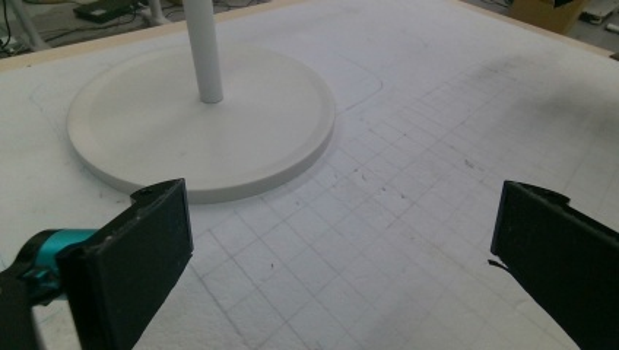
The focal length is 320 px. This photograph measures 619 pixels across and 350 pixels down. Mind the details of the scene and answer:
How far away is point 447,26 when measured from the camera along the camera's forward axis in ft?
1.53

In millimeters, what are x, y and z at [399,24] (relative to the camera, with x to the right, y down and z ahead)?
(130, -219, 458)

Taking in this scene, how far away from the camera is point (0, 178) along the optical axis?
20.3 centimetres

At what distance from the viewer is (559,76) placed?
0.39m

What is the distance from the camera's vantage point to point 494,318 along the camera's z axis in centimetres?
16.9

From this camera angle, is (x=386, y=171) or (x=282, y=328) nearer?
(x=282, y=328)

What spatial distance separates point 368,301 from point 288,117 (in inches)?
6.01

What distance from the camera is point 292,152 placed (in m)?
0.23

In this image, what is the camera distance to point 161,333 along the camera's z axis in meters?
0.15

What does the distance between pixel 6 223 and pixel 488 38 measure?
0.56 m

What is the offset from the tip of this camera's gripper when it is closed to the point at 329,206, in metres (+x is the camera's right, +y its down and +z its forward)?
(0.003, 0.014, 0.098)

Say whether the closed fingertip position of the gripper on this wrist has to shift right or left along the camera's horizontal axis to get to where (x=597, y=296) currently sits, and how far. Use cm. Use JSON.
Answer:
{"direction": "right", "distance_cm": 4.9}

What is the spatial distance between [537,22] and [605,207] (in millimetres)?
2852

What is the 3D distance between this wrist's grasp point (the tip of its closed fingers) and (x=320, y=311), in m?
0.08

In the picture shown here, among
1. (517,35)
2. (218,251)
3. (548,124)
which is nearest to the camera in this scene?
(218,251)

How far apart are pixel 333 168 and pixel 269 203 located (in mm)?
58

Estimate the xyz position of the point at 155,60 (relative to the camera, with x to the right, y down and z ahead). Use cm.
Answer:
(-14.6, -10.8, 29.9)

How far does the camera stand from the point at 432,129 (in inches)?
11.14

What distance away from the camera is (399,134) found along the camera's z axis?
0.27 m

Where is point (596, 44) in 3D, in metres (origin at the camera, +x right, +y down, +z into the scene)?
(2.055, -0.933, 2.260)

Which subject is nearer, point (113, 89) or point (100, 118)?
point (100, 118)

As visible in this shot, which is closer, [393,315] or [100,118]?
[393,315]

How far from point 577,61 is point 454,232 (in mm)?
393

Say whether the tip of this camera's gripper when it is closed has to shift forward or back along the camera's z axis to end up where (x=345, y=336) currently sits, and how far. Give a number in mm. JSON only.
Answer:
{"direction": "forward", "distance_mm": 43}

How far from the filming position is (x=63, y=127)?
24.1cm

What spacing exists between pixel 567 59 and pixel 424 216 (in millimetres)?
392

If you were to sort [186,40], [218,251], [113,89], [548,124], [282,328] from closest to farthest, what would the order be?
[282,328], [218,251], [113,89], [548,124], [186,40]
